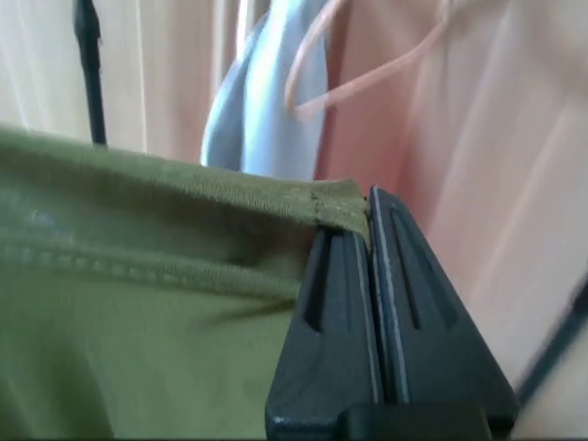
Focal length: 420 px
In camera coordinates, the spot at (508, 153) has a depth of 53 cm.
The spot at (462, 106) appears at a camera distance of 53 cm.
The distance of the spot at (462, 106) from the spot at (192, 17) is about 40 cm.
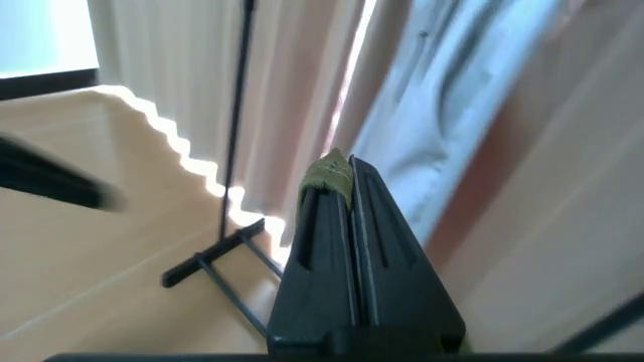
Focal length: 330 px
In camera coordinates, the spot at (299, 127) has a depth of 79 cm.
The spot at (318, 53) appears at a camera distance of 66 cm.
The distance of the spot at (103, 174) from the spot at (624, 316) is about 136 cm.
